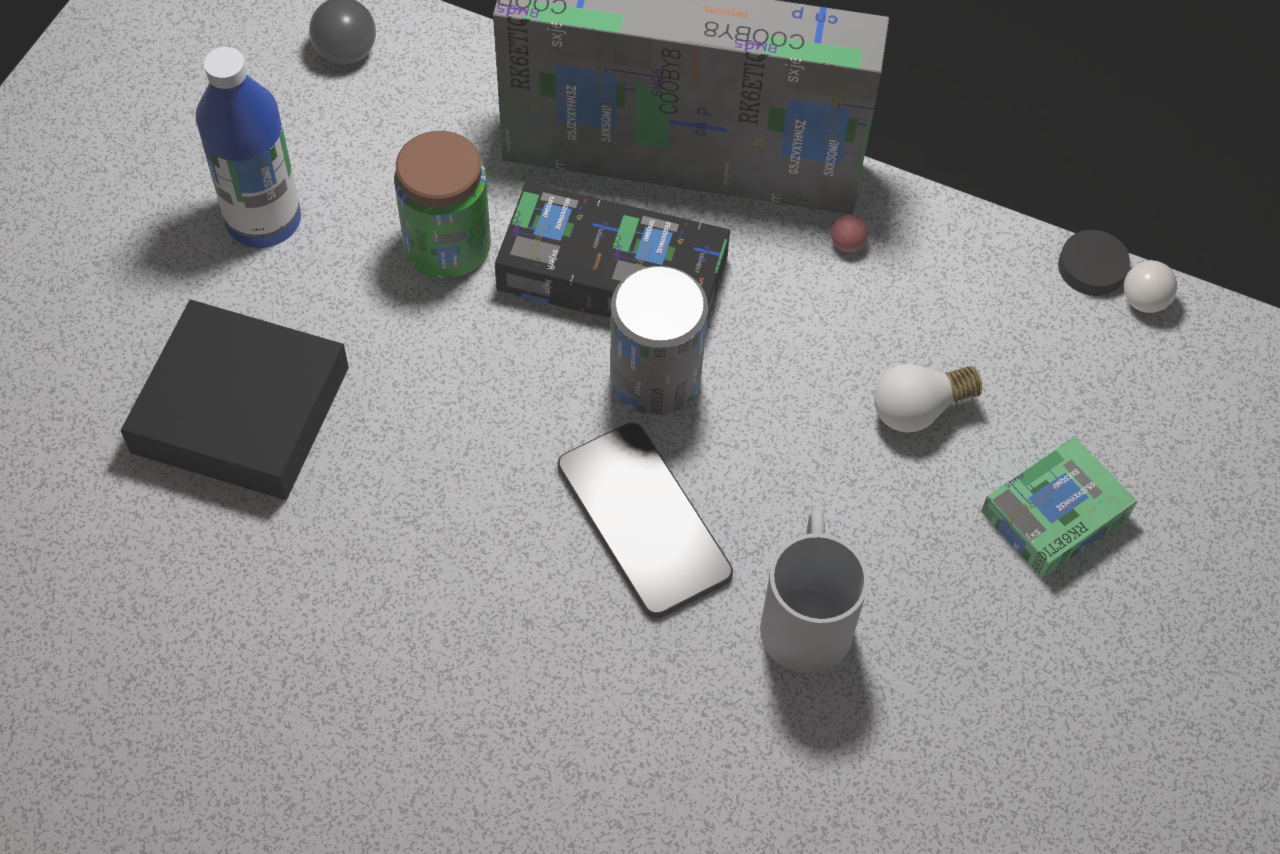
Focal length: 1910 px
### What's the range from the camera to the point at <592, 505> in m? Tell me briefly.
Close to 1.48 m.

### Distance of the bulb seen at <921, 394> from the lens in m? Tell me briefly.
Around 1.48 m.

### How far away does the box seen at <599, 249> sit from the point where this was shot in m? Tell me briefly.
Depth: 1.56 m.

### What's the spatial distance between the bulb seen at <921, 394> and the cap seen at <1093, 262> in m? Tell me briefly.
About 0.22 m apart.

### depth from camera for the cap seen at <1093, 262>
I need it in m. Tell me briefly.
Estimated at 1.59 m.

